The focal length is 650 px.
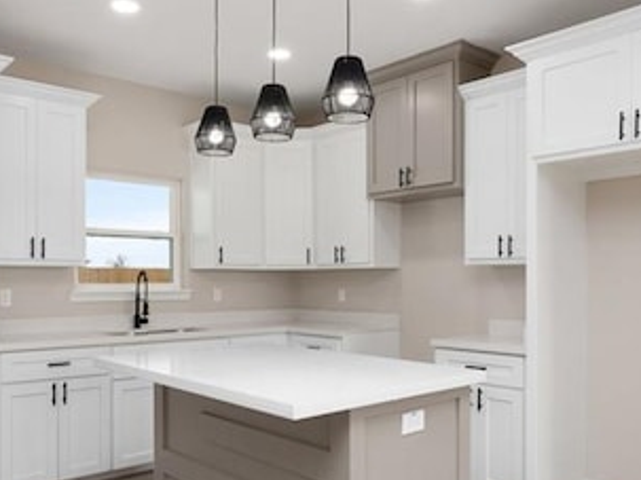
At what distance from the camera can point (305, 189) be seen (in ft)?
18.0

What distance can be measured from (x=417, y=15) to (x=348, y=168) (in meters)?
1.48

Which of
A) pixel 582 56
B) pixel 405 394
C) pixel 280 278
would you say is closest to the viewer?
pixel 405 394

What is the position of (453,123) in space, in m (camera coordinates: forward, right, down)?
(4.38, 0.86, -0.75)

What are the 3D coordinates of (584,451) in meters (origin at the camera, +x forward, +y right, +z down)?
(4.00, 1.60, 1.29)

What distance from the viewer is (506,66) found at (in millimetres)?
4618

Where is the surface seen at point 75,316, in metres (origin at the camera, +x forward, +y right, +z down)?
(4.61, -1.78, 0.55)

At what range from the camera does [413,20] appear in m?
4.01

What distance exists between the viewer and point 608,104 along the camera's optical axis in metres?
3.33

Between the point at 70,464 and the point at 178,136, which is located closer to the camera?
the point at 70,464

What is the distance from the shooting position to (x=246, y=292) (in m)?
5.68

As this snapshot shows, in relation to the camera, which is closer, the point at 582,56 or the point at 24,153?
the point at 582,56

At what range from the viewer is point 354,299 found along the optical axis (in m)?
5.53

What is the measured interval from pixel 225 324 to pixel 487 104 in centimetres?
273

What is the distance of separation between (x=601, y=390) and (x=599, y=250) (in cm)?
84

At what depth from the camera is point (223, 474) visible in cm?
262

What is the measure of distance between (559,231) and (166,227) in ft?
9.71

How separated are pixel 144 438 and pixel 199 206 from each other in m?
1.89

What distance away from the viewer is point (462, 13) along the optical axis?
155 inches

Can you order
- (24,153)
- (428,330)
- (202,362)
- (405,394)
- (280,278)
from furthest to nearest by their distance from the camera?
(280,278)
(428,330)
(24,153)
(202,362)
(405,394)

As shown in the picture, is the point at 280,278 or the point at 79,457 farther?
the point at 280,278

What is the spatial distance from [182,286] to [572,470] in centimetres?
310

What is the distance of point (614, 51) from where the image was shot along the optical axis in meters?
3.32
